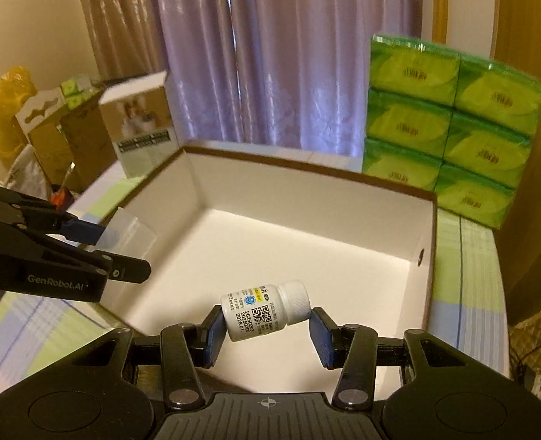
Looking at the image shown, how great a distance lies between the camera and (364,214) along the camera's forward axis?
328 mm

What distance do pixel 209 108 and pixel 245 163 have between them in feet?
3.710

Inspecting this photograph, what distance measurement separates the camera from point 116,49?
128.0 cm

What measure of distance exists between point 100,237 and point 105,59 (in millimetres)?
1695

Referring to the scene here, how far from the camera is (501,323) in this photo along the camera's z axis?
26.1 centimetres

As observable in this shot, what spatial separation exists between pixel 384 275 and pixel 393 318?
59mm

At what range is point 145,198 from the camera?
328 mm

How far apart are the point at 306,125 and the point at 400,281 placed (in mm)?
1030

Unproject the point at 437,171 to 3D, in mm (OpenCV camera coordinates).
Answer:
(252, -78, 381)

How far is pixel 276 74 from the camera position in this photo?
1101mm

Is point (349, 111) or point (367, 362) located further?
point (349, 111)

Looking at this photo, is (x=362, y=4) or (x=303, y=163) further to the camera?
(x=362, y=4)

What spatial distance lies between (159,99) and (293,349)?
45.5 cm

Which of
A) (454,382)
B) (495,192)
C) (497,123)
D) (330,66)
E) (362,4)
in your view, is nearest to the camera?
(454,382)

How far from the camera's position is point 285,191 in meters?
0.369

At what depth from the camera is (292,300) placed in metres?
0.131

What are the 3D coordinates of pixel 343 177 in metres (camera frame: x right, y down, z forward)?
(0.081, -0.048, 0.312)

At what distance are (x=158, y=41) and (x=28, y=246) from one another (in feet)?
4.975

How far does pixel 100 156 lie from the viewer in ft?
3.452

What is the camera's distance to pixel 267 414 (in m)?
0.049

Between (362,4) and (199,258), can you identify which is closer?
(199,258)

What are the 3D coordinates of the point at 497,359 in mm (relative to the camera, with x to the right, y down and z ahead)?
(269, 156, 230)

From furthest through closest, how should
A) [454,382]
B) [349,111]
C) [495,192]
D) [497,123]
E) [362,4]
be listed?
1. [349,111]
2. [362,4]
3. [495,192]
4. [497,123]
5. [454,382]
